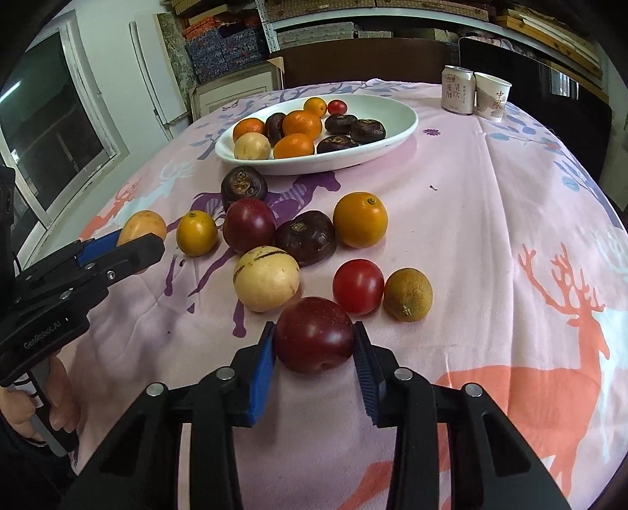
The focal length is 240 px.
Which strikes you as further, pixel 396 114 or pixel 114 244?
pixel 396 114

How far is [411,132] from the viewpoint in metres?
0.20

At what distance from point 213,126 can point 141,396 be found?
0.57 metres

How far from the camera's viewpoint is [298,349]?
0.10m

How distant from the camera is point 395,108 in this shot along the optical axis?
27.1 centimetres

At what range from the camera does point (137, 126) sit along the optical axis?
0.91m

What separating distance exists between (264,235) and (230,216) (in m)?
0.03

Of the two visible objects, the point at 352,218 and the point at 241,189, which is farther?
the point at 241,189

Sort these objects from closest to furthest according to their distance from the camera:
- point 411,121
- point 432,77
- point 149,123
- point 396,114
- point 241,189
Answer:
1. point 241,189
2. point 411,121
3. point 396,114
4. point 432,77
5. point 149,123

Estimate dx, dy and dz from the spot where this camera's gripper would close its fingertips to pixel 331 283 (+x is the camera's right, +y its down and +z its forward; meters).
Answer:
(0.009, -0.026, 0.025)

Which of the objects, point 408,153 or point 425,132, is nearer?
point 408,153

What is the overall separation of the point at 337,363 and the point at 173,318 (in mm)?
128

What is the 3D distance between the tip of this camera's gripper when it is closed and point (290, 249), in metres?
0.06

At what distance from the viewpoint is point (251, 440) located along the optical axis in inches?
3.94

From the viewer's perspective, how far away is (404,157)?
0.23 meters

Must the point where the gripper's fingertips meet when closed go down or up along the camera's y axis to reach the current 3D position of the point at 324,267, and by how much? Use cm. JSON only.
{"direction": "up", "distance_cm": 3.6}

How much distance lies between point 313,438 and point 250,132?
0.28 m

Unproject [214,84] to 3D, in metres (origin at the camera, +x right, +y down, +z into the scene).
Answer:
(-0.603, -1.085, 1.035)

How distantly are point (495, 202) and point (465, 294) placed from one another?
0.11 meters

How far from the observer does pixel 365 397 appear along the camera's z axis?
3.35 inches

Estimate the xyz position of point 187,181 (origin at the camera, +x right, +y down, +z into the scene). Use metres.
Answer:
(-0.182, -0.121, 0.292)

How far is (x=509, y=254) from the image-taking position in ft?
0.45

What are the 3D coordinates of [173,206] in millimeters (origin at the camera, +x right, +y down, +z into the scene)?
(-177, -75, 257)

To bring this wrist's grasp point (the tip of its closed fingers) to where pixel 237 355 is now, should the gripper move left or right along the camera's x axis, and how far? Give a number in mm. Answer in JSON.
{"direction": "left", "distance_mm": 33}

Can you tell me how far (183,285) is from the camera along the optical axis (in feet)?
0.58

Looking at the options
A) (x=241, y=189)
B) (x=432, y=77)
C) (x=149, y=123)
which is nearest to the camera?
(x=241, y=189)

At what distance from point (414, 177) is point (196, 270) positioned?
21.5cm
